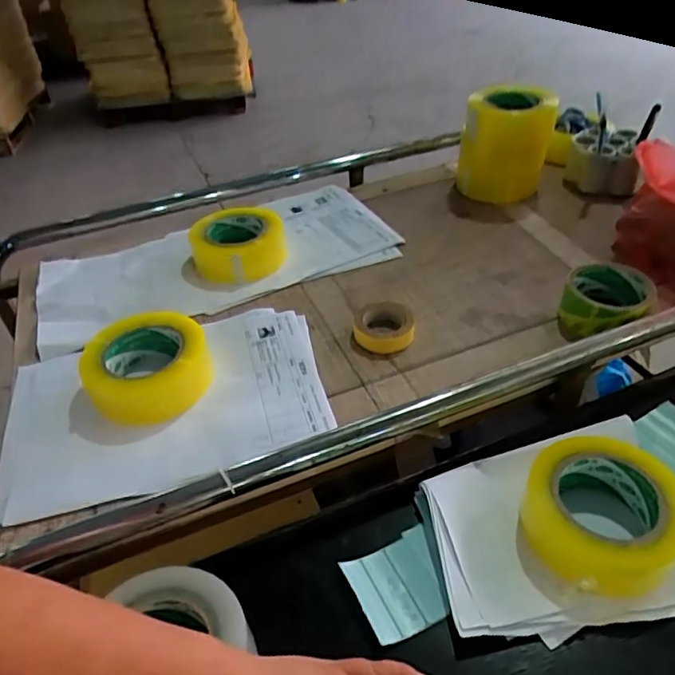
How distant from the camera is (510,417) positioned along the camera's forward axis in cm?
60.9

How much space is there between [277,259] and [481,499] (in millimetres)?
413

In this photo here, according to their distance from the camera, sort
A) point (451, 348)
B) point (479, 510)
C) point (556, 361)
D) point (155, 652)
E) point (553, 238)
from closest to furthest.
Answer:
point (155, 652), point (479, 510), point (556, 361), point (451, 348), point (553, 238)

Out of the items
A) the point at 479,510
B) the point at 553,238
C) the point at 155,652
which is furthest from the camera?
the point at 553,238

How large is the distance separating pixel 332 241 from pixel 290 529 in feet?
1.48

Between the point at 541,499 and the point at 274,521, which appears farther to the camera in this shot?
the point at 274,521

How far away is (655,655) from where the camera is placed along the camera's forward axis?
1.357 ft

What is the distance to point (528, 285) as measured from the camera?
0.72m

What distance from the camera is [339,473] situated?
558 millimetres

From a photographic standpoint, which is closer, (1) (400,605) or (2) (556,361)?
(1) (400,605)

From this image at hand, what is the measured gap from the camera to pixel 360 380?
24.16 inches

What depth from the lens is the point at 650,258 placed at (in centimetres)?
72.4

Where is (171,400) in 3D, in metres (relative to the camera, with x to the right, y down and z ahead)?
(-0.175, 0.067, 0.593)

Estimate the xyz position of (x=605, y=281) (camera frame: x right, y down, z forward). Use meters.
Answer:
(0.321, -0.067, 0.670)

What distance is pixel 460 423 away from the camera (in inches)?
23.40

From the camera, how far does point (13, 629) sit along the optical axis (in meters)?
0.30

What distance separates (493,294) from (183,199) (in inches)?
19.75

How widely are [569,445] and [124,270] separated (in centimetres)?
62.5

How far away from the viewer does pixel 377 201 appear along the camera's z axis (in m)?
0.92

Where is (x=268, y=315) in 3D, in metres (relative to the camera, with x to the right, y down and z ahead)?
(-0.088, -0.028, 0.713)

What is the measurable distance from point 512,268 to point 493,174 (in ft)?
0.68

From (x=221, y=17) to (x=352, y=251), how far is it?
2203 mm
